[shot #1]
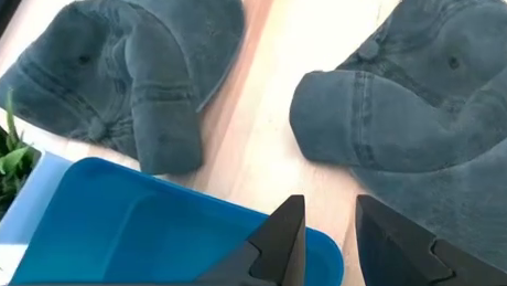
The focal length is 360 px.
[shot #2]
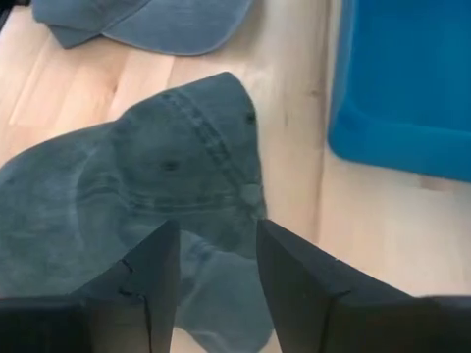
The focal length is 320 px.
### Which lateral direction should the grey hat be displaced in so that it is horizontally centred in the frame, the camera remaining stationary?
right

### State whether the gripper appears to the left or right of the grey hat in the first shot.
left

